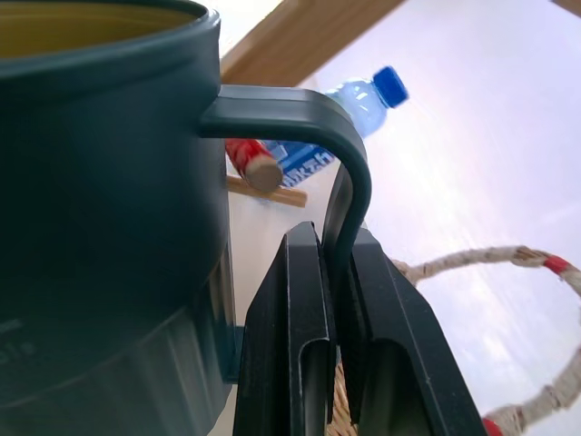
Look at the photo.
the spot at (x=227, y=342) → the spot at (x=123, y=88) length (centimetres) ... 7.5
shallower of the spot at (x=227, y=342) and the spot at (x=350, y=170) ... spot at (x=350, y=170)
est. distance the spot at (x=186, y=311) to the spot at (x=350, y=170) (centimetres) ... 4.7
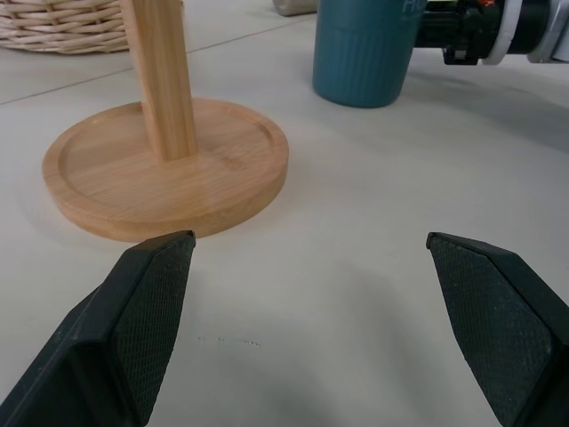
the mug at (x=364, y=53) → the spot at (x=320, y=215) length (centimetres) ... 14.1
shallower of the mug at (x=364, y=53) and the spot at (x=467, y=244) ... spot at (x=467, y=244)
est. distance the spot at (x=122, y=200) to the spot at (x=339, y=100) (centimetres) ... 18.3
